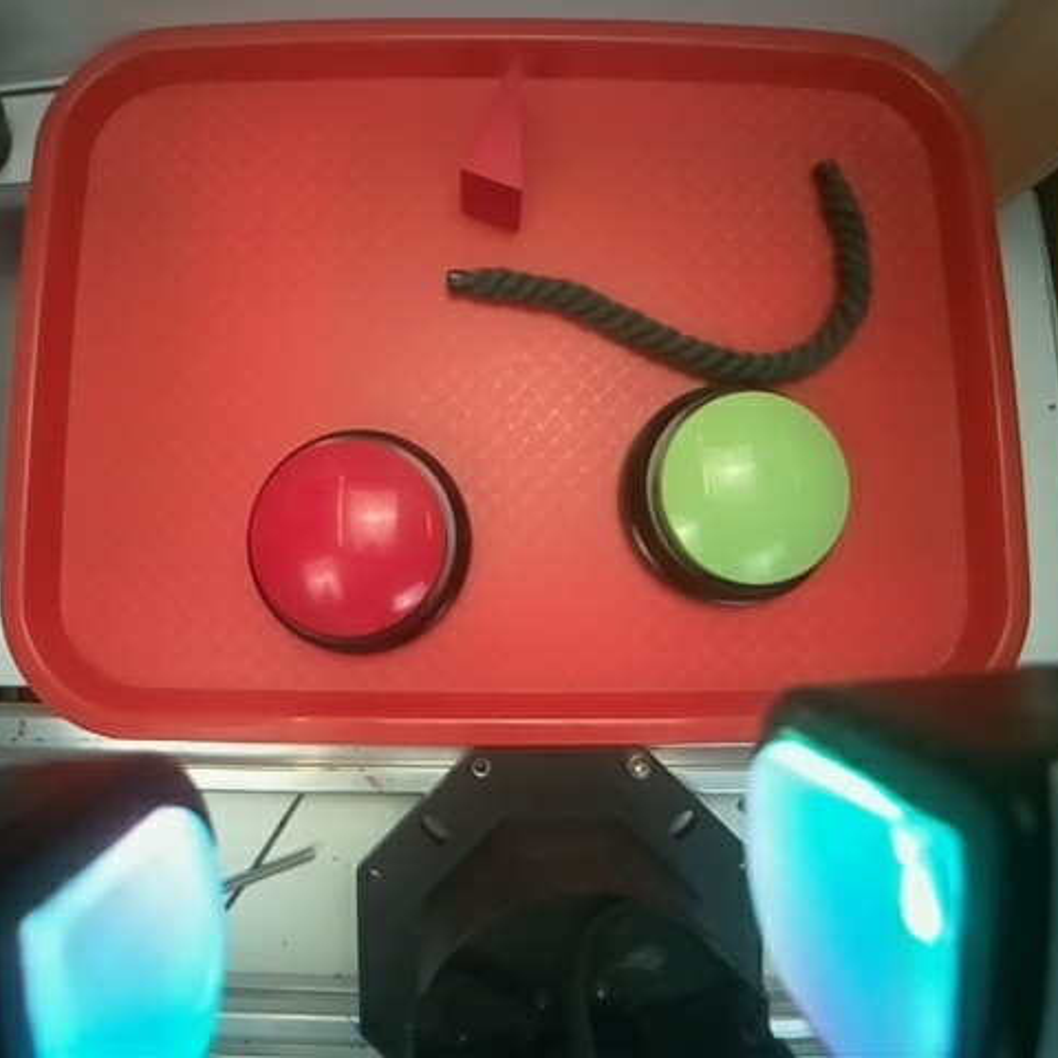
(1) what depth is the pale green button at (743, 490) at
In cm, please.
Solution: It's 26.1cm away.
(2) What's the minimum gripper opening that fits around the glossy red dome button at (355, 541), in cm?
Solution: Around 8.1cm across.
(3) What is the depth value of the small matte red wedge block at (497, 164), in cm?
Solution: 28.1cm or so.
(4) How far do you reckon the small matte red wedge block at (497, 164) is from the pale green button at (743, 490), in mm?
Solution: About 158mm.
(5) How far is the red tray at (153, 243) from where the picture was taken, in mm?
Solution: Somewhere near 303mm.
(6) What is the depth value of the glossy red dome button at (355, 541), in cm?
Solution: Maybe 26.0cm.
